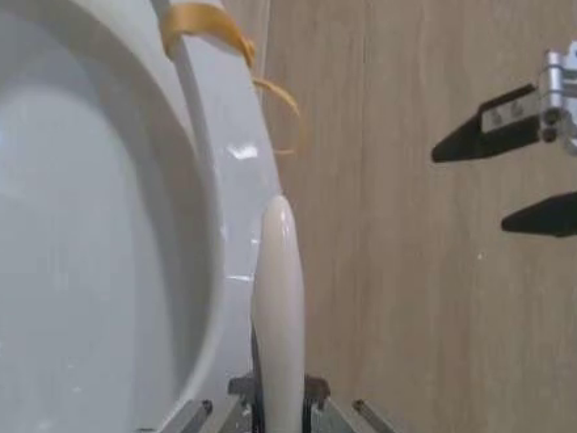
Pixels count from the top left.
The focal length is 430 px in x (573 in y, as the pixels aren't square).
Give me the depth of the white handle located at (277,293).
16.6cm
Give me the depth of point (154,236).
37.1cm
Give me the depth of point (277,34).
97.8cm
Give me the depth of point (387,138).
71.8cm
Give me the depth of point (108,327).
32.4cm
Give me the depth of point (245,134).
35.9cm
